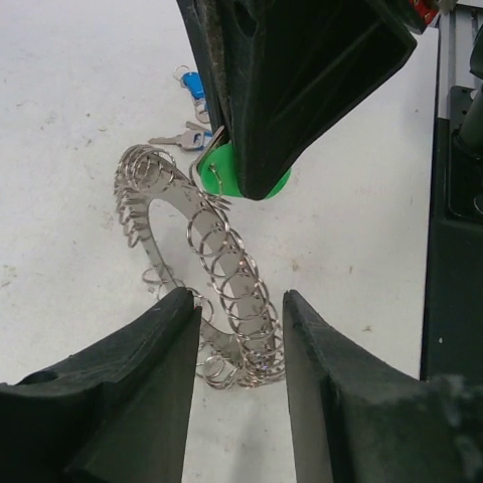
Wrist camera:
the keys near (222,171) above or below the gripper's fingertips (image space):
Above.
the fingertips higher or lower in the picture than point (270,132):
Lower.
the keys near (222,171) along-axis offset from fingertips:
5 centimeters.
